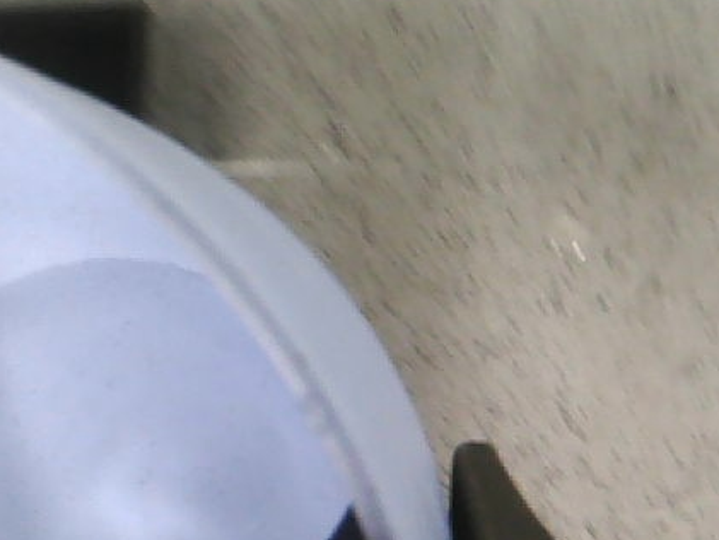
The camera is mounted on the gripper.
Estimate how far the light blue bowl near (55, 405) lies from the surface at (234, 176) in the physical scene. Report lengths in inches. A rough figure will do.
7in.

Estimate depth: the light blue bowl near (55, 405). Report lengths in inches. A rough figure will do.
6in.

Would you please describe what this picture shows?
This slightly blurry close-up shows part of a pale blue bowl on a speckled beige-grey surface, with a dark shape in the top left corner and a dark gripper tip at the bottom edge.

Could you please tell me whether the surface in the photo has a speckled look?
Yes, it does.

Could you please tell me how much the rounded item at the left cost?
I'm sorry, but I can't tell its price from a photo.

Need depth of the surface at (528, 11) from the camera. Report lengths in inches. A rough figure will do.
11in.

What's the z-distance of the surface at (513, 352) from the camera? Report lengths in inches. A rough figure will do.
10in.

